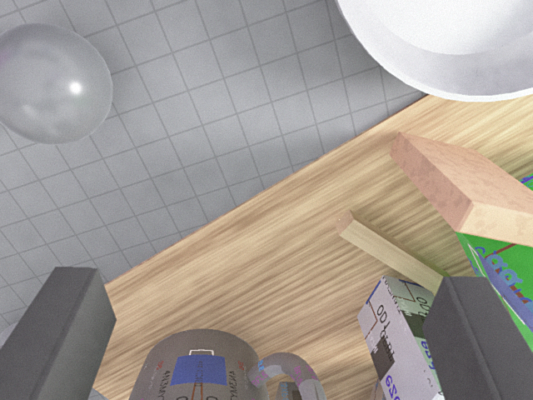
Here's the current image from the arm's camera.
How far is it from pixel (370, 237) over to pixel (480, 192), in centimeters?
6.6 centimetres

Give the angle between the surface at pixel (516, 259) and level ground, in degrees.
90 degrees

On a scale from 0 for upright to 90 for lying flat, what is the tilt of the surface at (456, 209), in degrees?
0 degrees

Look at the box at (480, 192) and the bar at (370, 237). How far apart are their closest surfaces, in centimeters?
3.1 centimetres

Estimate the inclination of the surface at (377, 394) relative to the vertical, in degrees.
24 degrees

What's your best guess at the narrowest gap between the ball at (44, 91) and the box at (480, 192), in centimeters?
11.4 centimetres

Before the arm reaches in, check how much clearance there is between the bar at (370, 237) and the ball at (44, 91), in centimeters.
11.0 centimetres

